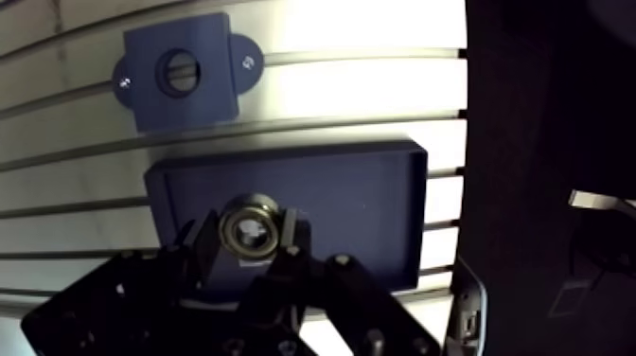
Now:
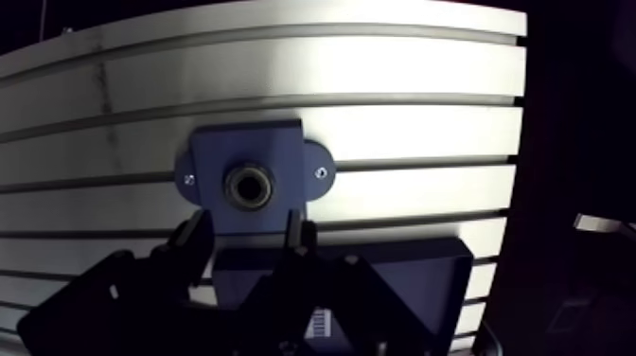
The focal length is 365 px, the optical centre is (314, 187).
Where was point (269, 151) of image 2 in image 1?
[194, 40]
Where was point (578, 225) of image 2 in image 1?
[573, 203]
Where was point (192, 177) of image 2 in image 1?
[128, 80]
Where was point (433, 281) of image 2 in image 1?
[390, 194]
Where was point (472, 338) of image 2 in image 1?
[449, 274]
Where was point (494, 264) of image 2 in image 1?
[460, 179]
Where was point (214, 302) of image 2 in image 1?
[155, 225]
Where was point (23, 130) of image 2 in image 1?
out of view
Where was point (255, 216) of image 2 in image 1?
[185, 105]
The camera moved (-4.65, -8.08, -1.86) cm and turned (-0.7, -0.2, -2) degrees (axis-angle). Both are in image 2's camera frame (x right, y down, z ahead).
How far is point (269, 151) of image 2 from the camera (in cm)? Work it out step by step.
Match in image 1: (194, 40)
Lens distortion: too large to triangulate
Depth by eye ≈ 23.7 cm
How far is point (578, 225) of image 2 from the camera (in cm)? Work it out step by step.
Match in image 1: (573, 203)
Lens distortion: too large to triangulate
Depth by eye ≈ 125.9 cm
